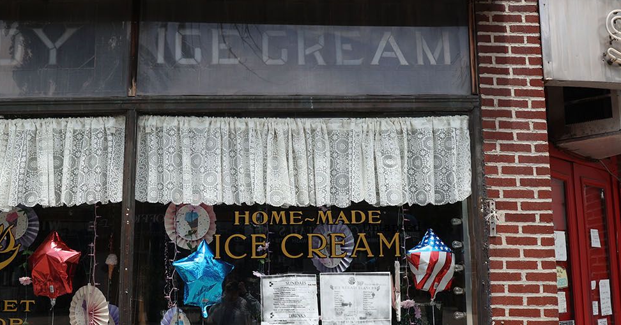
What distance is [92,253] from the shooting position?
5008mm

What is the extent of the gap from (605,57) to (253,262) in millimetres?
3138

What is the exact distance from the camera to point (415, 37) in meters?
5.28

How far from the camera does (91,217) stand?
16.4ft

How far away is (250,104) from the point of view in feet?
16.5

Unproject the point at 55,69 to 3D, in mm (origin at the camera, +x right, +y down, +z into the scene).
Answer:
(-1922, -698, 4966)

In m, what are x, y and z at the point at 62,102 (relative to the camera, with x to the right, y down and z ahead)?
(-1.85, -0.44, 4.91)

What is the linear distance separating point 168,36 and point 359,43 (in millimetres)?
1466

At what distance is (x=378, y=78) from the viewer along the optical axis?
519 centimetres

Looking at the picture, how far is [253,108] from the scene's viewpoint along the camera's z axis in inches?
199

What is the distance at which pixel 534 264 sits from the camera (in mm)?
5099

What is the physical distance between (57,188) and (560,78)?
3912 millimetres

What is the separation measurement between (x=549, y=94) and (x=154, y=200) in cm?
378

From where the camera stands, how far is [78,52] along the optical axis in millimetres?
4990

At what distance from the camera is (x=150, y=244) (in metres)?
5.00

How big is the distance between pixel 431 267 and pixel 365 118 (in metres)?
1.22

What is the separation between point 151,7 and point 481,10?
2585 mm

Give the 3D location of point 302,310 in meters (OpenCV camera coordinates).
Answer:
(-0.06, 1.09, 5.07)
